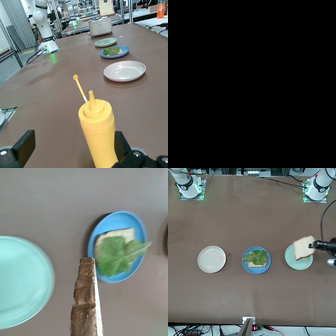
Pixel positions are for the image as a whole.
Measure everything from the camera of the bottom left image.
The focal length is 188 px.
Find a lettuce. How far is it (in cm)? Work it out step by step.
Position in the image: (119, 253)
Opposite edges: (122, 236), (122, 272)
Apparent size = 272 - 236 = 36 px
Real size ≈ 10.3 cm
Depth = focal length * real size / apparent size = 188 * 10.3 / 36 = 53.8 cm
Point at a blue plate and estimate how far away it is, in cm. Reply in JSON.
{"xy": [135, 222], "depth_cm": 53.2}
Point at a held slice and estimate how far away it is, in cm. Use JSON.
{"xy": [86, 321], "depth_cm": 12.9}
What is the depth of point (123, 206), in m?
0.51
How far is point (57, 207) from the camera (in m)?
0.42
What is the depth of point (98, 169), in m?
0.44
